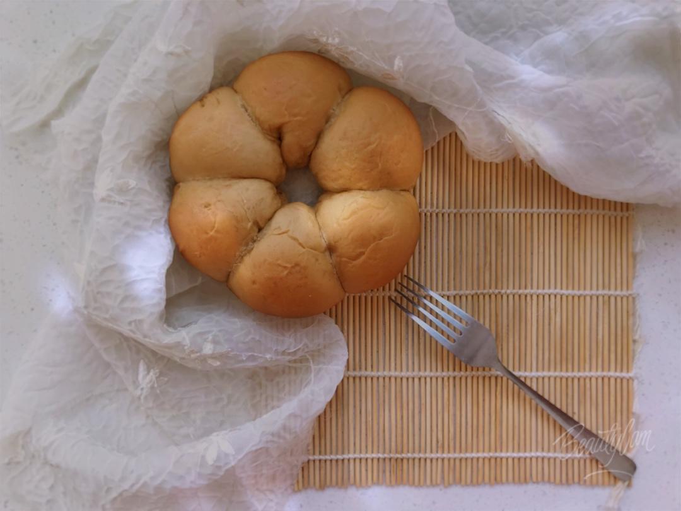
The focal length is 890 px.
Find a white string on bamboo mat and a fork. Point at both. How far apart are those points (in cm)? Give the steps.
White string on bamboo mat: at (482, 375), depth ≈ 58.1 cm
Fork: at (486, 356), depth ≈ 56.9 cm
Difference in the image plane ≈ 1.3 cm
Depth difference = 58.1 - 56.9 = 1.2 cm
Distance = √(difference in the image plane² + depth difference²) = √(1.3² + 1.2²) = 1.8 cm
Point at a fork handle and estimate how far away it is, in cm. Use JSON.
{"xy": [579, 433], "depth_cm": 57.9}
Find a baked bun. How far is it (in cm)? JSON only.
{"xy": [258, 160], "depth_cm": 52.4}
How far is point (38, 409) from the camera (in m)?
0.551
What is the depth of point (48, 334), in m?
0.558
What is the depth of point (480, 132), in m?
0.550
